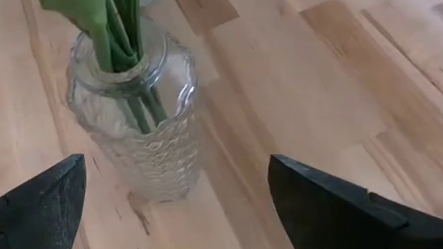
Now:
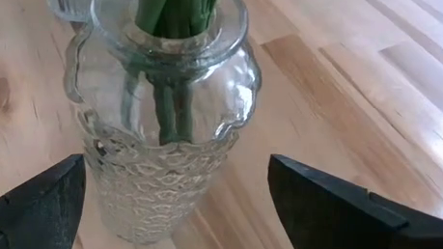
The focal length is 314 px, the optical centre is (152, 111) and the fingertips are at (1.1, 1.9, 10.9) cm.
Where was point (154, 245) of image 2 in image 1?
[187, 197]
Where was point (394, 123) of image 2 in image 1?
[435, 80]
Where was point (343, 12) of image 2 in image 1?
out of view
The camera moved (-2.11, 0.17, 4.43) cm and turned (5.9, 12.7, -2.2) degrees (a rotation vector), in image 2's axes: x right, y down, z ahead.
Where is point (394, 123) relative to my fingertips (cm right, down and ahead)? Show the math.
In image 1: (435, 80)
Lens distortion: small
Without the rotation = (435, 80) rotated by (-5.9, -12.7, 2.2) degrees = (328, 123)
Parallax in x = 328 - 394 = -66 px
Pixels from centre = 328 - 152 = 176 px
Depth = (focal length · move right - pixels from centre · move ahead) / parallax = (314 · (-2.11) - 176 · 4.43) / (-66) = (-662.54 - 779.68) / (-66) = -1442.22 / (-66) = 21.9 cm
Right of the camera ≈ 17.1 cm
Down from the camera ≈ 0.8 cm
From the fingertips = (right, down, depth) - fingertips = (17.1, 0.8, 21.9) - (1.1, 1.9, 10.9) = (16.0, -1.1, 11.0) cm
Between the fingers? no
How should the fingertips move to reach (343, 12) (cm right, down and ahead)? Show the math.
In image 1: out of view, so can't triangulate
Depth ≈ 28.4 cm
Right of the camera ≈ 17.4 cm
Down from the camera ≈ -9.1 cm
From the fingertips = (right, down, depth) - fingertips = (17.4, -9.1, 28.4) - (1.1, 1.9, 10.9) = (16.3, -11.0, 17.5) cm
Between the fingers? no
